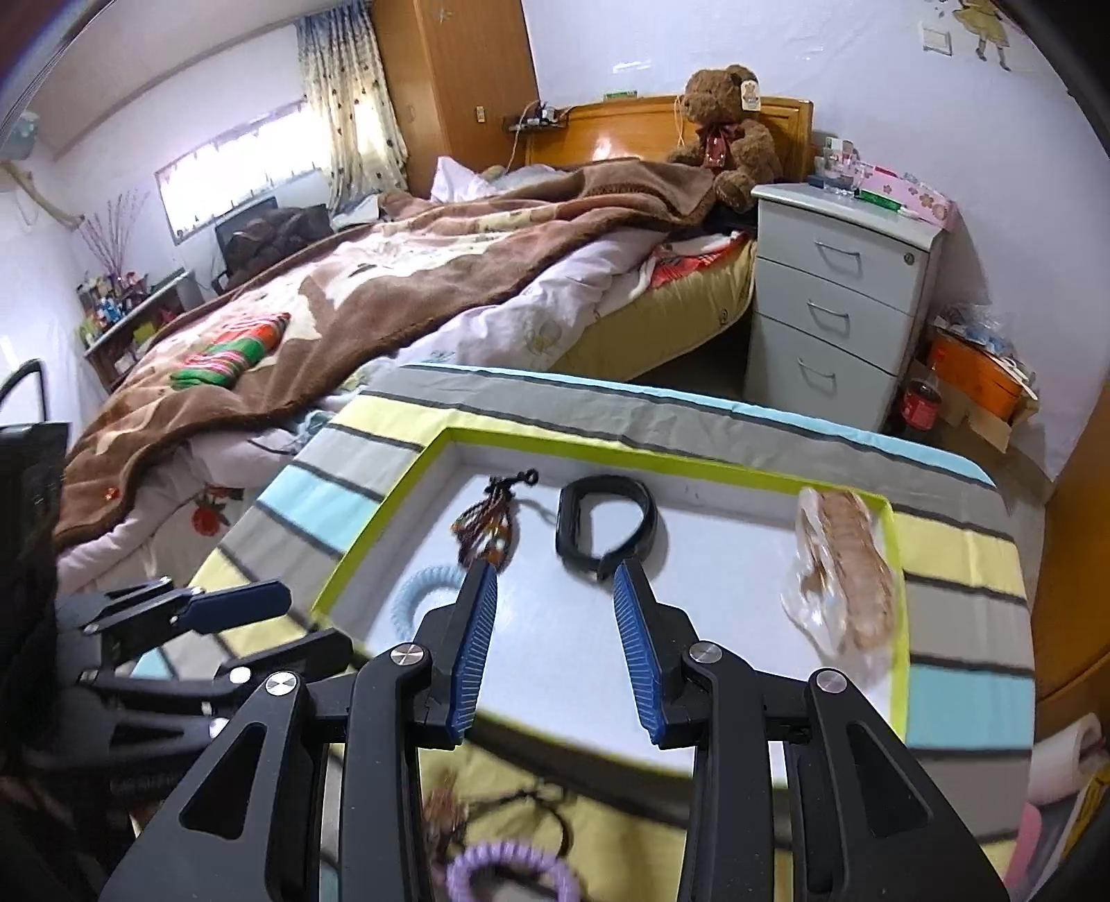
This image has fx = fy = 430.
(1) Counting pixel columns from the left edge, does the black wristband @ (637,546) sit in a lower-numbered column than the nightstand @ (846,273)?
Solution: yes
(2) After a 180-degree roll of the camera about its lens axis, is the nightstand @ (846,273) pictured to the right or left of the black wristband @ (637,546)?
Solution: left
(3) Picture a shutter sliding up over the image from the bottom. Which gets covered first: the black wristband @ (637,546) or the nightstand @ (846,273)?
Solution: the black wristband
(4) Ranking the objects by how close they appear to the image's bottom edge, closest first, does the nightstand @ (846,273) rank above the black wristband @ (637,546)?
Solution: no
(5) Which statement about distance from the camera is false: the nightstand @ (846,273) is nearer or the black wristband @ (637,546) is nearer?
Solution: the nightstand is nearer
